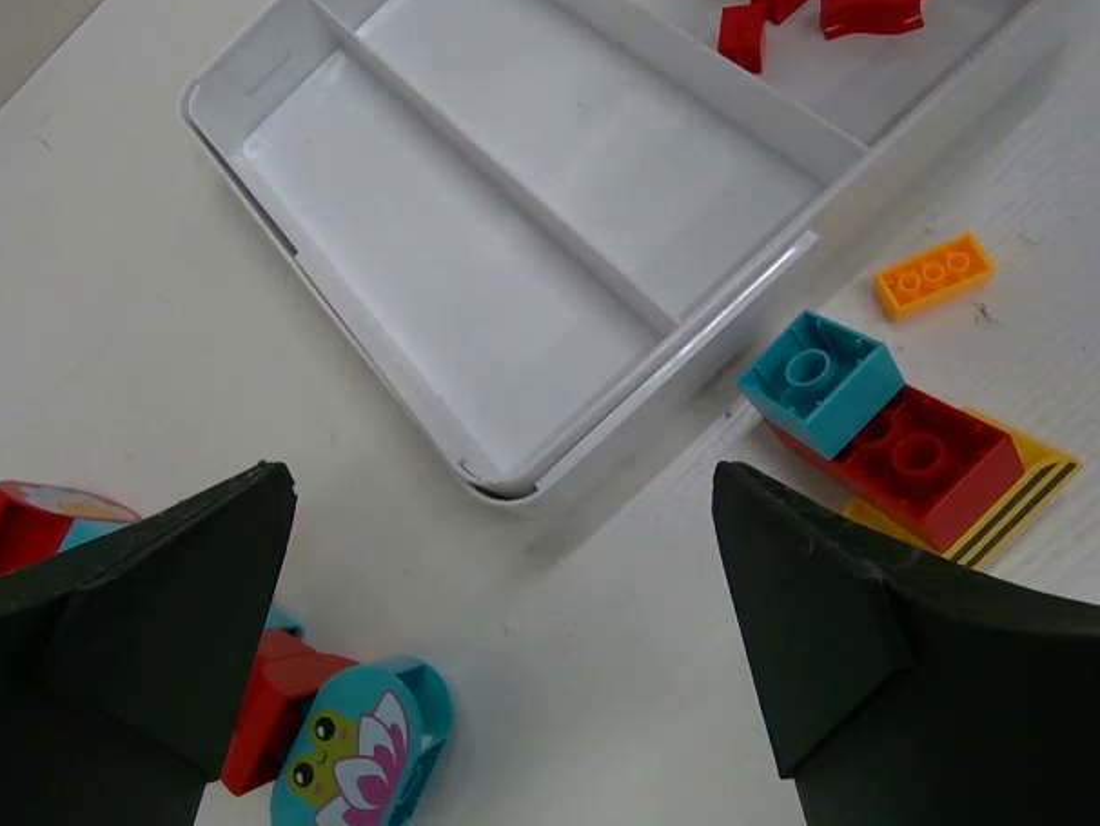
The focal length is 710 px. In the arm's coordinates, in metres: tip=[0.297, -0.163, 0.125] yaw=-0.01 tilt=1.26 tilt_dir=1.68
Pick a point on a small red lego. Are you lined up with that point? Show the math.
Small red lego: at (743, 22)
Going straight down, the gripper lands at: (620, 550)
Error right in the image: about 0.065 m
Error up in the image: about 0.191 m
Image right, in the arm's axes = (cos(yaw), sin(yaw)) = (cos(-0.01), sin(-0.01)) = (1.000, -0.010)
Image up, in the arm's axes = (-sin(yaw), cos(yaw)) = (0.010, 1.000)
Move = error right * image right + error up * image up = 0.065 * (1.000, -0.010) + 0.191 * (0.010, 1.000) = (0.067, 0.190) m
Goal = tip + move = (0.297, -0.163) + (0.067, 0.190) = (0.364, 0.027) m
Length of the move = sqrt(0.067^2 + 0.190^2) = 0.201 m
Lined up (within 0.02 m)? 0.201 >= 0.02, so no
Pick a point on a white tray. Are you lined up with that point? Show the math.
White tray: at (541, 200)
Going straight down, the gripper lands at: (620, 550)
Error right in the image: about -0.018 m
Error up in the image: about 0.133 m
Image right, in the arm's axes = (cos(yaw), sin(yaw)) = (cos(-0.01), sin(-0.01)) = (1.000, -0.010)
Image up, in the arm's axes = (-sin(yaw), cos(yaw)) = (0.010, 1.000)
Move = error right * image right + error up * image up = -0.018 * (1.000, -0.010) + 0.133 * (0.010, 1.000) = (-0.017, 0.133) m
Goal = tip + move = (0.297, -0.163) + (-0.017, 0.133) = (0.280, -0.030) m
Length of the move = sqrt((-0.017)^2 + 0.133^2) = 0.134 m
Lined up (within 0.02 m)? 0.134 >= 0.02, so no
